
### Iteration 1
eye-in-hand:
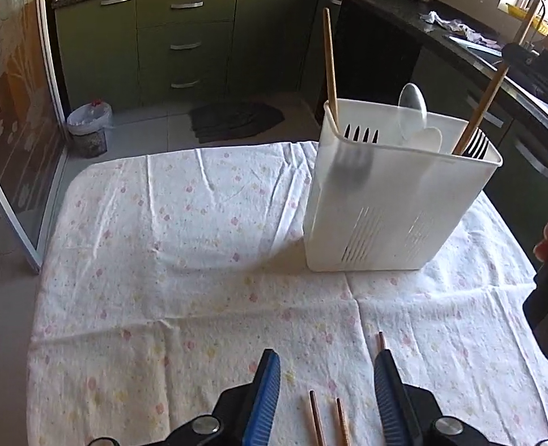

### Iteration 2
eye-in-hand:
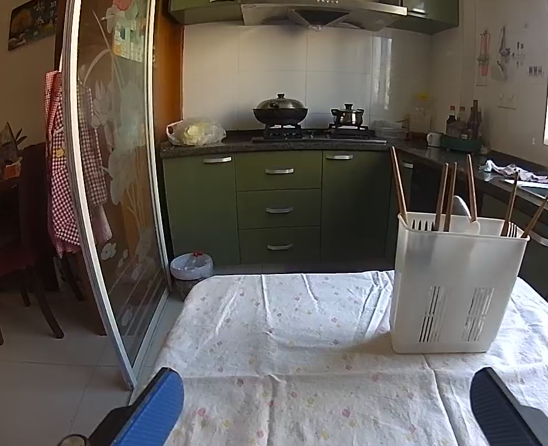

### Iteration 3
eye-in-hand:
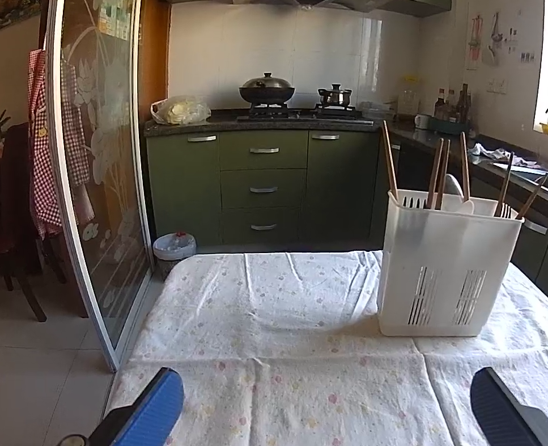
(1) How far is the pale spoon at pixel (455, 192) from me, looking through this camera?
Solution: 36 cm
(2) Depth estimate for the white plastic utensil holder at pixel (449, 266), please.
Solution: 32 cm
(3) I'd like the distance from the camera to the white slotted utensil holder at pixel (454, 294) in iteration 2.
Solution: 33 cm
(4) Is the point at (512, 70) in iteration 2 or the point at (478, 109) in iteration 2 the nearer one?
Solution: The point at (512, 70) in iteration 2
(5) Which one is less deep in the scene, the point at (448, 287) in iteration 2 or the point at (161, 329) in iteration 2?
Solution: The point at (448, 287) in iteration 2
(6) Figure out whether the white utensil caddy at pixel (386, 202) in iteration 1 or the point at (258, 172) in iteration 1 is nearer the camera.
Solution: The white utensil caddy at pixel (386, 202) in iteration 1
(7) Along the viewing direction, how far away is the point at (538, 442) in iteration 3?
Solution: 5 cm
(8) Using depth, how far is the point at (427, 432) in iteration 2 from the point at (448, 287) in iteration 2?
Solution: 15 cm
